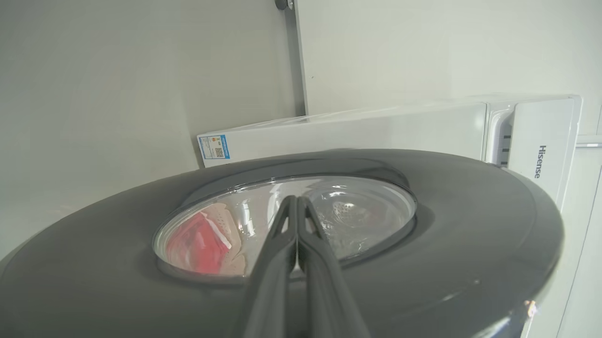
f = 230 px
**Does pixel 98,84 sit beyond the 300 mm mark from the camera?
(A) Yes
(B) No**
(A)

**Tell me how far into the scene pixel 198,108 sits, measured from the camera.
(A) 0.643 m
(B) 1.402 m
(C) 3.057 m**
(A)

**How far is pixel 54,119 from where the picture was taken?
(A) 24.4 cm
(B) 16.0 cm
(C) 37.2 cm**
(C)

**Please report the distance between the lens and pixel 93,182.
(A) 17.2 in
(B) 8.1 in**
(A)

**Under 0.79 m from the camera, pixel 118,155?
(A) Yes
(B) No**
(A)

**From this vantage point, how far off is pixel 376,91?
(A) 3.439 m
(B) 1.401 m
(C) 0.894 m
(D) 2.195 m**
(C)

